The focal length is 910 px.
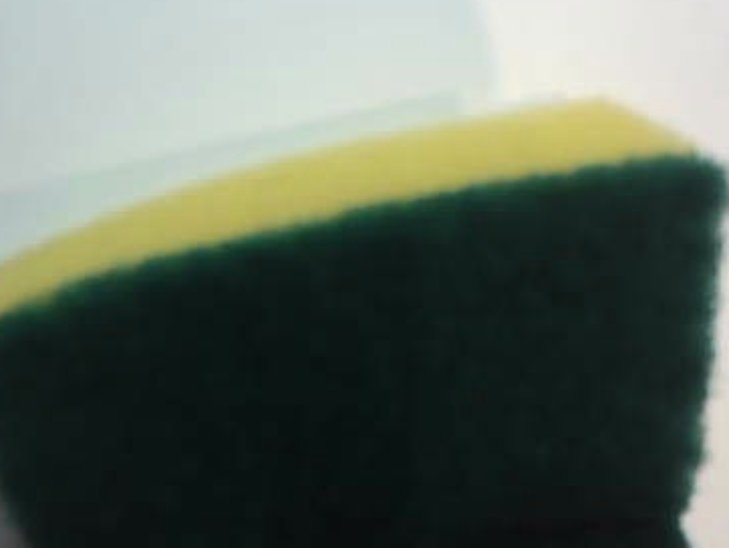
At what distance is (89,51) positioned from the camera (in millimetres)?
96

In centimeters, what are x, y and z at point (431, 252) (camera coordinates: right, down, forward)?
(0.6, -0.2, 8.5)

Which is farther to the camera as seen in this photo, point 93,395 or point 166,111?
point 166,111

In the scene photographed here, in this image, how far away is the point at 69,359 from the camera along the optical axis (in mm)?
77

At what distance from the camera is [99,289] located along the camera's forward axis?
3.03 inches

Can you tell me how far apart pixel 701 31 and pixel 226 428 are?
0.08m

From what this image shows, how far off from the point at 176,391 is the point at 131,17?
4.3 centimetres

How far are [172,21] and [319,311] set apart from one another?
39 millimetres

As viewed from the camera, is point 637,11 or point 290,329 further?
point 637,11

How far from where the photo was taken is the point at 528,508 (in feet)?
0.30

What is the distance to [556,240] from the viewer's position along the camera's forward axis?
0.288 feet

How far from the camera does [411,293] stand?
0.276 ft

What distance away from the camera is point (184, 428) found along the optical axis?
7.9 centimetres

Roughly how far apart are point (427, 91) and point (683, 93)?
1.45 inches

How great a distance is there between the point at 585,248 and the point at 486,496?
0.084ft

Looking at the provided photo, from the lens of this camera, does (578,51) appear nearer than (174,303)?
No

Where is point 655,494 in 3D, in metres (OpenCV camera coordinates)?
(0.031, 0.023, 0.099)

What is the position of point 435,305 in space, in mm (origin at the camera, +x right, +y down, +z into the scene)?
(7, 3, 85)

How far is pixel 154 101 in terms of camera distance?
9.9cm

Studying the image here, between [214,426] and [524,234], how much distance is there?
34mm

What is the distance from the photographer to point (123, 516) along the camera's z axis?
7.9 cm
